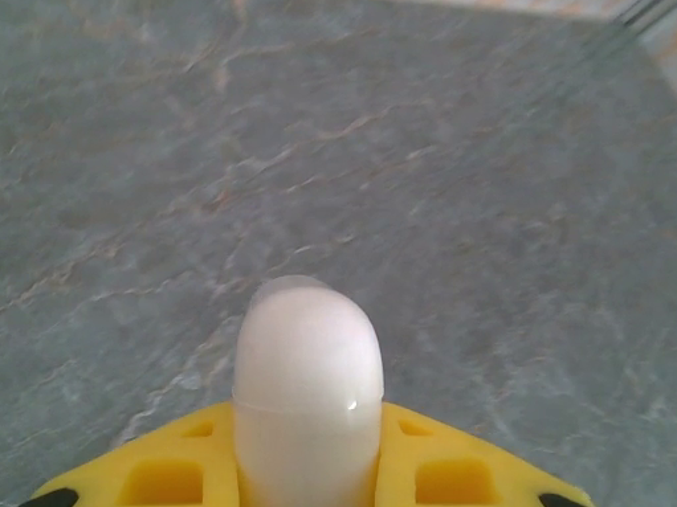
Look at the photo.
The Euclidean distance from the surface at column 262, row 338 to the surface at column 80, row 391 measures 170 mm.
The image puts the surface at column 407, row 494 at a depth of 63 mm.
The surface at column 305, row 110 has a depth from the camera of 333 mm.
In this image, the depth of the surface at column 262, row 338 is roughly 71 mm.
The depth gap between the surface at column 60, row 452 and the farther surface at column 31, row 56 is 59 mm.
